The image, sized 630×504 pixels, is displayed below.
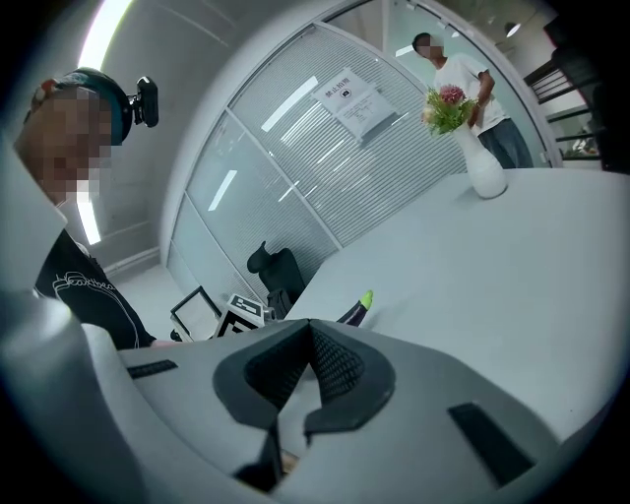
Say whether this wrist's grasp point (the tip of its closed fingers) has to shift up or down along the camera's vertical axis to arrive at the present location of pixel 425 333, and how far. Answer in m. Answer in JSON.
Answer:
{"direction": "down", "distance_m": 0.073}

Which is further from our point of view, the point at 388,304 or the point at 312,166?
the point at 312,166

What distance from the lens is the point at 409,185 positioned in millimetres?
807

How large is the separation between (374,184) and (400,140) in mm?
338

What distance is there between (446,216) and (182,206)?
2.605 meters

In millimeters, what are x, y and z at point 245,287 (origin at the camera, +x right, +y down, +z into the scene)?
(-813, 459, 1653)

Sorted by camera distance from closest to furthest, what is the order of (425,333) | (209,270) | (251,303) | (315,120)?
1. (425,333)
2. (251,303)
3. (315,120)
4. (209,270)

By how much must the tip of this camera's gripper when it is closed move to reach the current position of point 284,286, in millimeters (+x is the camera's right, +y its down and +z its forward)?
(-231, 257, 1088)

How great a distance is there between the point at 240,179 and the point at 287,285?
3.371 feet

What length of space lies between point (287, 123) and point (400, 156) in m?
0.826

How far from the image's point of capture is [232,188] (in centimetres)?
125.2

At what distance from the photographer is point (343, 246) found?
1.092 metres

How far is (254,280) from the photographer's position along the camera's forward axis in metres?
1.552

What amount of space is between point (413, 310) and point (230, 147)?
1677mm

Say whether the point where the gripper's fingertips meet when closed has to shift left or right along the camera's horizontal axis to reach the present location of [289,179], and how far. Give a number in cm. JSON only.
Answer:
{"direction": "left", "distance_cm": 17.3}

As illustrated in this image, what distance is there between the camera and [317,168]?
963 mm

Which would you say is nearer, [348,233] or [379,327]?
[379,327]

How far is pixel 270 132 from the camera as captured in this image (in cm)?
96.7

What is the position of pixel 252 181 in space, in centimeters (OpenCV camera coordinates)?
(-52.7, -58.3, 116.2)

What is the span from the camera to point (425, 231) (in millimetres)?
415

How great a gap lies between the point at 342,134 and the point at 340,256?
81.4 cm

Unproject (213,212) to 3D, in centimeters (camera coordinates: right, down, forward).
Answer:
(-111.3, -41.3, 143.9)

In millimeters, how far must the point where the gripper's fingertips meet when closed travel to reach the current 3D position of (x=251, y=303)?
184

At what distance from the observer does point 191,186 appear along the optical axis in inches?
57.15

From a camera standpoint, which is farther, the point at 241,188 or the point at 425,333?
the point at 241,188

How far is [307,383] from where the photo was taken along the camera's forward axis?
0.761ft

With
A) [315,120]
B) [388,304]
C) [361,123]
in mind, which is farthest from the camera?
[315,120]
